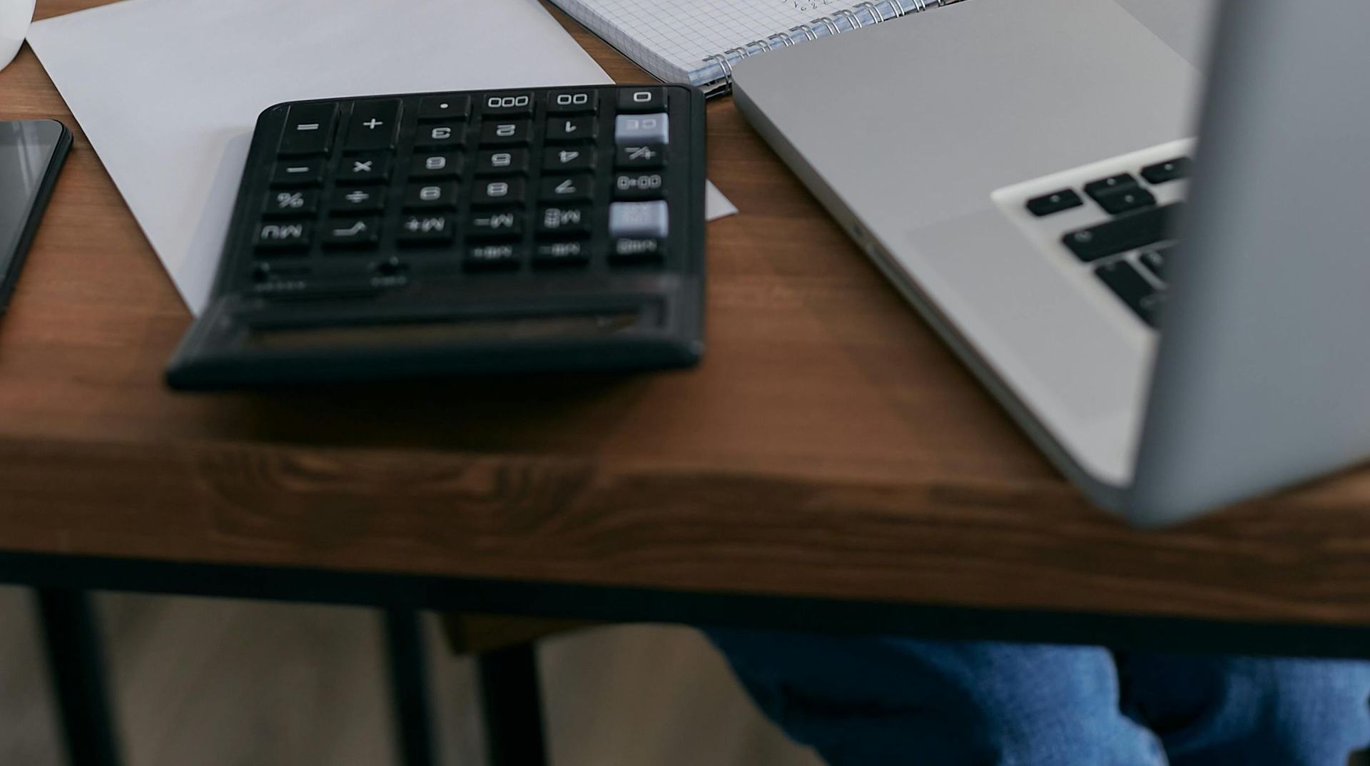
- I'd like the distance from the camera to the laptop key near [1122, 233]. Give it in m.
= 0.631
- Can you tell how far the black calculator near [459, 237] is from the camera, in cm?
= 64.0
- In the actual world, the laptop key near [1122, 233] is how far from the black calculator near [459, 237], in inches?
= 8.2
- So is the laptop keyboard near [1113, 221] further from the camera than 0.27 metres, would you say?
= Yes.
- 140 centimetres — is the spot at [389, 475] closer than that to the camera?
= Yes.
